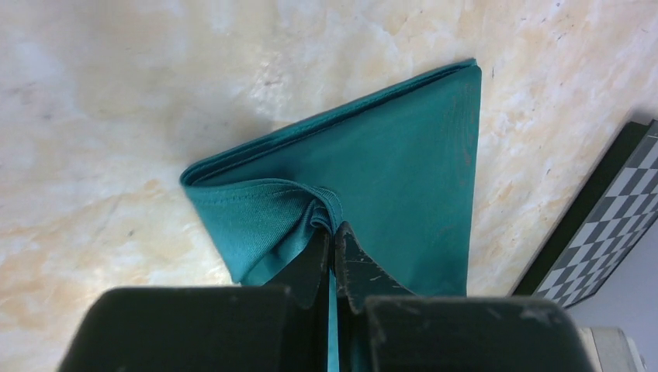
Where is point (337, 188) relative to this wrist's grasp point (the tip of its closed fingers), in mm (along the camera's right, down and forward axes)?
(2, -18, 37)

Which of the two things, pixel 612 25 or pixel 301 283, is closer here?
pixel 301 283

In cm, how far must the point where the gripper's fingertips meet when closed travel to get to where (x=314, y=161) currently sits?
3.9

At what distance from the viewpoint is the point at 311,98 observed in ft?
0.513

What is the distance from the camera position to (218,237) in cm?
16.4

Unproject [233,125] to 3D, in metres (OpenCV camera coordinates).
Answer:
(-0.044, -0.026, 0.145)

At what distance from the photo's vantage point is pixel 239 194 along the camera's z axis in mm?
151

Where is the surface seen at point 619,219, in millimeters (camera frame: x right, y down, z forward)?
(375, 44, 436)

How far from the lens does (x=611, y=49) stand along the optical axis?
0.843ft

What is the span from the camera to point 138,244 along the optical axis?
0.499 feet

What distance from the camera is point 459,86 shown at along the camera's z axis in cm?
19.3

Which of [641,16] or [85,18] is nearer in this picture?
[85,18]

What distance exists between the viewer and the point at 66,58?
0.107m

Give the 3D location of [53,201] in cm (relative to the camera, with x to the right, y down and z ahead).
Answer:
(-10.7, 0.6, 12.6)

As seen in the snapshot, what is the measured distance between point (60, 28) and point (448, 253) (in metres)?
0.277

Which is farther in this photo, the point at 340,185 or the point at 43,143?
the point at 340,185

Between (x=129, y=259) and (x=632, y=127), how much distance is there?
1.466 ft

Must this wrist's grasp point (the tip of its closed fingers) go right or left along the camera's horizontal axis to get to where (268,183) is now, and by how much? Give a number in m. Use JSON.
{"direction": "left", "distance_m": 0.029}

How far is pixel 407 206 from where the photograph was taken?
22.7cm

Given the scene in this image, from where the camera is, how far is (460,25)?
0.577ft

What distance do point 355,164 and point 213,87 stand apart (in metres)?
0.084

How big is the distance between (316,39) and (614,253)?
0.608 m

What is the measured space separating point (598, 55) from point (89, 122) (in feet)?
1.078

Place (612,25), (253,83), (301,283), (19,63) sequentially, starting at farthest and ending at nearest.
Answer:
(612,25) → (253,83) → (19,63) → (301,283)

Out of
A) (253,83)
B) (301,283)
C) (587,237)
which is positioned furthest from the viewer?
(587,237)

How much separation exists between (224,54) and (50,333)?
151 millimetres

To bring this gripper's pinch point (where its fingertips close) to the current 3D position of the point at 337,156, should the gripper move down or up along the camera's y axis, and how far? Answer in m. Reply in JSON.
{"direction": "up", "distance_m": 0.034}
